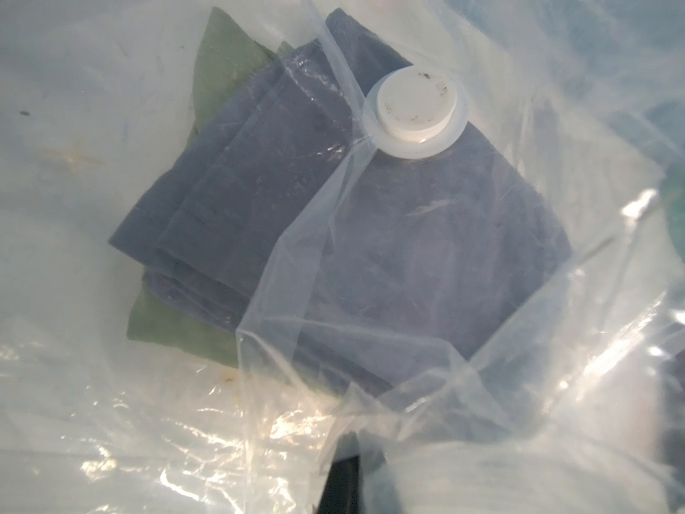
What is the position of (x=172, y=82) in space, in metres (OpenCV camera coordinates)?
(-0.095, -0.092, 0.171)

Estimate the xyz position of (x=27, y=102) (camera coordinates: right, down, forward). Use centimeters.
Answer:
(-15.5, -7.2, 15.5)

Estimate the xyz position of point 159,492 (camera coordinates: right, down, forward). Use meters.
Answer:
(-0.085, 0.104, 0.140)

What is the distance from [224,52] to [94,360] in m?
0.171

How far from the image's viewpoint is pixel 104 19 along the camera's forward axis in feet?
0.564

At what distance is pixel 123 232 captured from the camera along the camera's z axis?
147mm

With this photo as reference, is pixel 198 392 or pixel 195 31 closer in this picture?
pixel 198 392

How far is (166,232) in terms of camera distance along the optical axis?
0.516ft

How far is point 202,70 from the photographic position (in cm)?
17.7

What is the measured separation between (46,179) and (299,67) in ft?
0.464

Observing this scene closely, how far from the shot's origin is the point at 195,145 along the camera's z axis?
6.65 inches

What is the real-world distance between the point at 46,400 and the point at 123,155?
4.44 inches

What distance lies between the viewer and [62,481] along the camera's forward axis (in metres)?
0.133

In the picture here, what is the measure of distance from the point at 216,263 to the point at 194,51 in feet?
0.392

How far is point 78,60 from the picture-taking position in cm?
16.5

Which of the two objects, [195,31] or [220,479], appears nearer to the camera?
[220,479]

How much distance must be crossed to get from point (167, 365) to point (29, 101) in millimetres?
141

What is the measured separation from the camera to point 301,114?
0.174 meters

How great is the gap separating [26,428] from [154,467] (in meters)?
0.053

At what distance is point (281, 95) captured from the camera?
0.177 meters

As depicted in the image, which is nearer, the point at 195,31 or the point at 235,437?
the point at 235,437
